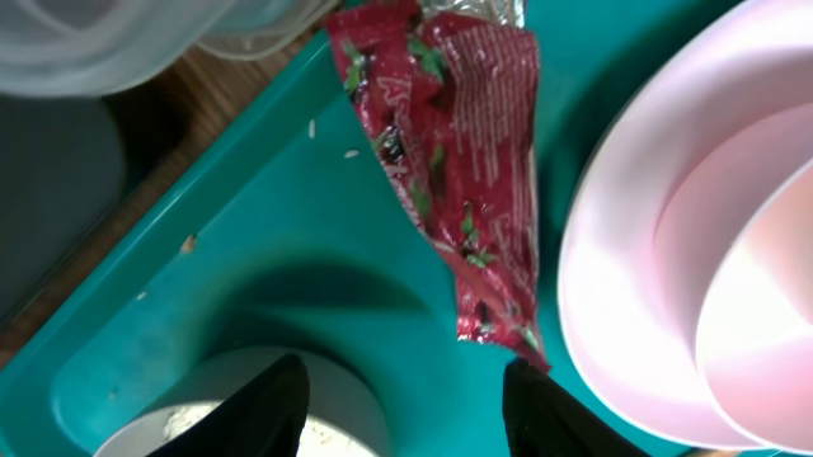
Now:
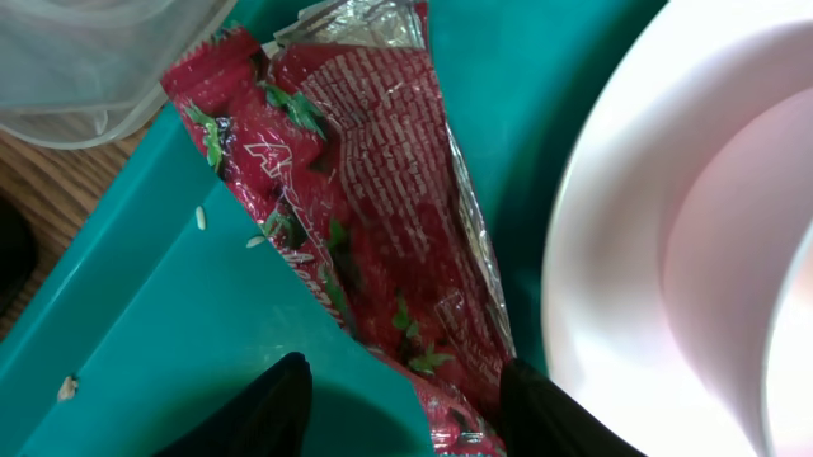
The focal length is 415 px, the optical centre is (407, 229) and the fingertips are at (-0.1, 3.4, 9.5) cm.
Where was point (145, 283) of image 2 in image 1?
[260, 174]
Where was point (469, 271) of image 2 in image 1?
[520, 198]
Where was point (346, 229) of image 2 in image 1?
[445, 153]
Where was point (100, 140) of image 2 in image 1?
[253, 56]
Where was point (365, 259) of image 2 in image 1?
[451, 178]
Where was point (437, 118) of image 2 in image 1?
[531, 84]
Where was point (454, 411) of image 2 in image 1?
[482, 304]
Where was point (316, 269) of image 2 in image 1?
[408, 180]
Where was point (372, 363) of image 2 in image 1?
[423, 260]
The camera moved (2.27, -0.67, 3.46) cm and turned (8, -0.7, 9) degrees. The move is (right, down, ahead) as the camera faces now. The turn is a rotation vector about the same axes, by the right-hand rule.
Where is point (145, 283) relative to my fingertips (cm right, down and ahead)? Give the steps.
Same point in image 1: (260, 174)
Lens distortion: small
Without the rotation = (260, 174) rotated by (-8, 0.7, -9) degrees = (264, 255)
Shift in x = 264 - 145 = 119 px
Pixels from centre = 264 - 407 = -143 px
Depth = (focal length * move right - pixels from centre * move ahead) / shift = (415 * 2.27 - (-143) * 3.46) / 119 = (942.05 - (-494.78)) / 119 = 1436.83 / 119 = 12.1 cm
Right of the camera = (x - centre x) * depth / focal length = (145 - 407) * 12.1 / 415 = -7.6 cm
Down from the camera = (y - centre y) * depth / focal length = (283 - 229) * 12.1 / 415 = 1.6 cm
From the fingertips = (right, down, depth) - fingertips = (-7.6, 1.6, 12.1) - (-0.1, 3.4, 9.5) = (-7.5, -1.8, 2.6) cm
Between the fingers? no
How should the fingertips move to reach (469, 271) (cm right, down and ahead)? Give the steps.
Same point in image 1: (520, 198)
Lens distortion: small
Without the rotation = (520, 198) rotated by (-8, 0.7, -9) degrees = (523, 238)
Shift in x = 523 - 469 = 54 px
Pixels from centre = 523 - 407 = 116 px
Depth = (focal length * move right - pixels from centre * move ahead) / shift = (415 * 2.27 - 116 * 3.46) / 54 = (942.05 - 401.36) / 54 = 540.69 / 54 = 10.0 cm
Right of the camera = (x - centre x) * depth / focal length = (469 - 407) * 10.0 / 415 = 1.5 cm
Down from the camera = (y - centre y) * depth / focal length = (271 - 229) * 10.0 / 415 = 1.0 cm
From the fingertips = (right, down, depth) - fingertips = (1.5, 1.0, 10.0) - (-0.1, 3.4, 9.5) = (1.6, -2.4, 0.5) cm
Between the fingers? no
